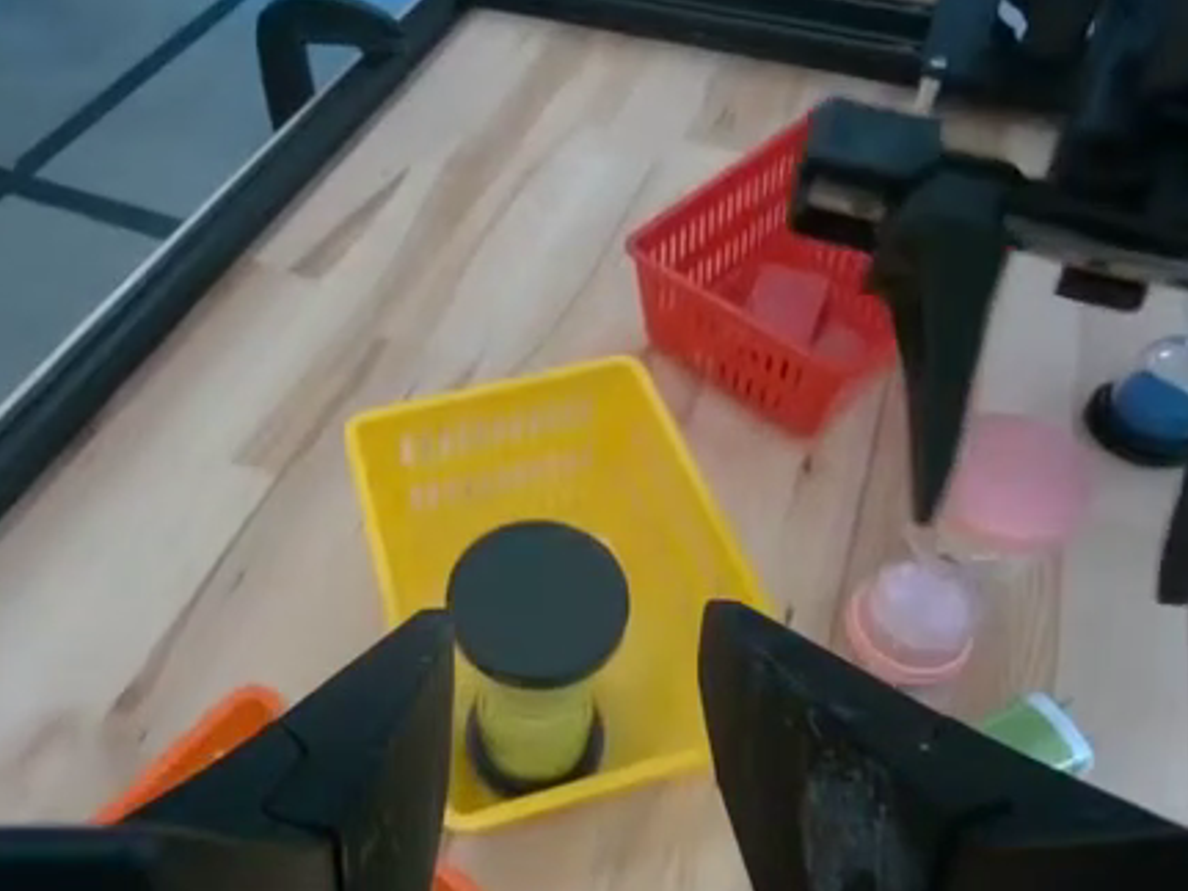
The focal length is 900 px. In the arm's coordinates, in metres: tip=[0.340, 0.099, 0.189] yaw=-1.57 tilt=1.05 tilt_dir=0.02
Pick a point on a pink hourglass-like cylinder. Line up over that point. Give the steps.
Pink hourglass-like cylinder: pixel (968, 550)
Going straight down, the gripper lands: below the picture
Offset right in the picture ≈ 0.121 m
Offset up in the picture ≈ 0.101 m
Picture right, in the arm's axes = (cos(yaw), sin(yaw)) = (cos(-1.57), sin(-1.57)) = (0.001, -1.000)
Picture up, in the arm's axes = (-sin(yaw), cos(yaw)) = (1.000, 0.001)
Move = offset right · picture right + offset up · picture up = 0.121 · (0.001, -1.000) + 0.101 · (1.000, 0.001) = (0.101, -0.121) m
Goal = tip + move = (0.340, 0.099) + (0.101, -0.121) = (0.441, -0.022) m
Length of the move = √(0.101² + (-0.121)²) = 0.158 m
Lined up before moving (within 0.02 m)? 0.158 ≥ 0.02, so no
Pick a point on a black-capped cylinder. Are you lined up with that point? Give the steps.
Black-capped cylinder: pixel (533, 649)
Going straight down, the gripper lands: below the picture
Offset right in the picture ≈ -0.007 m
Offset up in the picture ≈ 0.055 m
Picture right, in the arm's axes = (cos(yaw), sin(yaw)) = (cos(-1.57), sin(-1.57)) = (0.001, -1.000)
Picture up, in the arm's axes = (-sin(yaw), cos(yaw)) = (1.000, 0.001)
Move = offset right · picture right + offset up · picture up = -0.007 · (0.001, -1.000) + 0.055 · (1.000, 0.001) = (0.055, 0.007) m
Goal = tip + move = (0.340, 0.099) + (0.055, 0.007) = (0.395, 0.106) m
Length of the move = √(0.055² + 0.007²) = 0.055 m
Lined up (within 0.02 m)? 0.055 ≥ 0.02, so no
